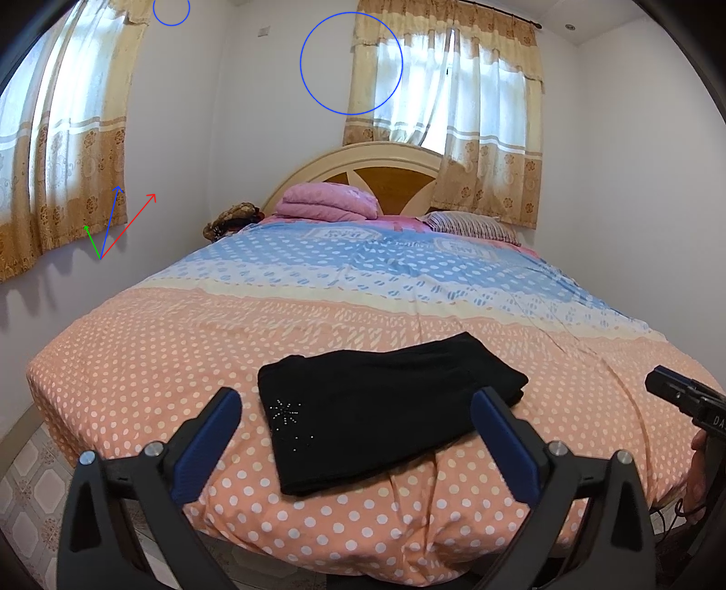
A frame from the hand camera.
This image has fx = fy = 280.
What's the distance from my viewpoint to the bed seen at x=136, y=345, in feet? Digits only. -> 1.2
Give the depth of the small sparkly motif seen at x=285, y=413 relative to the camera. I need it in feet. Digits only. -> 0.9
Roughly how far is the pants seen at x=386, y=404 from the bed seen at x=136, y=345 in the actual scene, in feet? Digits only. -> 1.3
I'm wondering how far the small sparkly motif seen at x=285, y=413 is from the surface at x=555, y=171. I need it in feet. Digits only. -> 8.0
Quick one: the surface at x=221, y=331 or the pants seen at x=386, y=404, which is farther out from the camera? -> surface at x=221, y=331
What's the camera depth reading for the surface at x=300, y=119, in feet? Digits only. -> 5.5
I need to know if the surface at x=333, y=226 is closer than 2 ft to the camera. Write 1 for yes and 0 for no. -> 0
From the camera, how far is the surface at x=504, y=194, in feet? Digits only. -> 5.5
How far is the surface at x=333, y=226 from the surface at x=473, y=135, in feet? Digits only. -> 4.1
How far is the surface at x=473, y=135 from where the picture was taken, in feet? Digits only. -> 5.0
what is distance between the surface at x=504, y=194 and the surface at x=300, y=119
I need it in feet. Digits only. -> 5.2
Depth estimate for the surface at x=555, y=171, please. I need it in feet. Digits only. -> 5.2
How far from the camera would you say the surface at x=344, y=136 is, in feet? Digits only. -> 5.6
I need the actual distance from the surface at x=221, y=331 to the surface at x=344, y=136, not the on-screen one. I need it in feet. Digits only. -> 6.0
